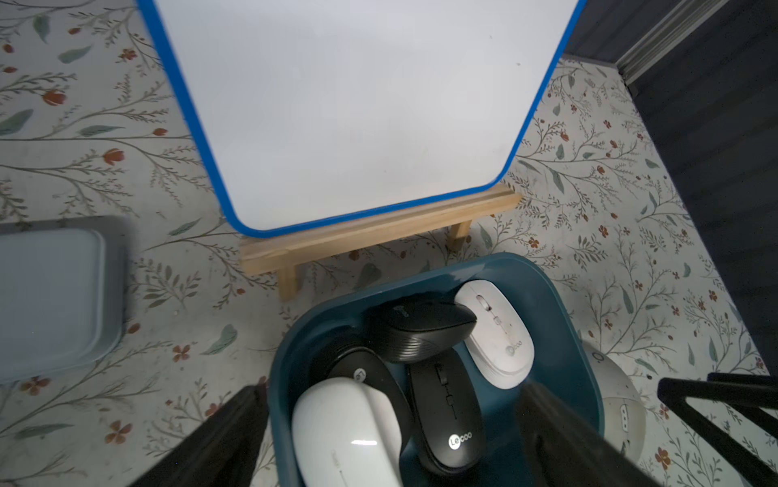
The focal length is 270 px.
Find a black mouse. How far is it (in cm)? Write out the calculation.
Pixel: (446, 418)
Endpoints: (415, 418), (479, 408)
Size in pixels = sqrt((479 - 415)^2 + (418 - 408)^2) = 65 px
Actual size: about 5.7 cm
Depth = focal length * actual size / size in pixels = 270 * 5.7 / 65 = 23.7 cm
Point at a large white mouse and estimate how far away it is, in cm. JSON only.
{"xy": [349, 425], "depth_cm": 17.6}
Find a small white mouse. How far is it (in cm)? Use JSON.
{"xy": [496, 337], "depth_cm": 25.5}
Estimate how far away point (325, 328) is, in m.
0.220
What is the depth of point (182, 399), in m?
0.202
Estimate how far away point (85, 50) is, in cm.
26.6
